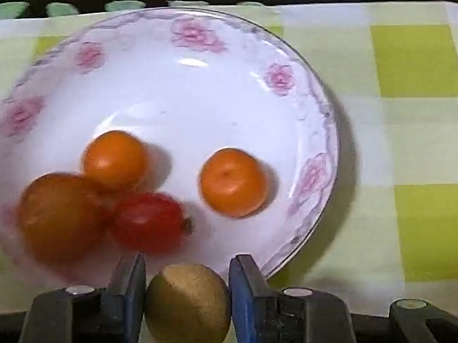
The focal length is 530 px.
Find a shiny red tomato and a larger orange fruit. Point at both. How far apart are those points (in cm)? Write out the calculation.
Shiny red tomato: at (148, 221), depth ≈ 23.2 cm
Larger orange fruit: at (60, 217), depth ≈ 22.3 cm
Difference in the image plane ≈ 3.8 cm
Depth difference = 23.2 - 22.3 = 0.9 cm
Straight-line distance = sqrt(difference in the image plane^2 + depth difference^2) = sqrt(3.8^2 + 0.9^2) = 3.9 cm
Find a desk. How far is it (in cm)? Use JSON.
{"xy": [427, 149], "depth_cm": 26.6}
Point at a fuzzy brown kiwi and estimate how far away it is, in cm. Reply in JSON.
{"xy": [187, 311], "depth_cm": 13.0}
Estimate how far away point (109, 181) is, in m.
0.248
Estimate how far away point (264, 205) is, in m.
0.253
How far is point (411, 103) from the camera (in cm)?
28.3
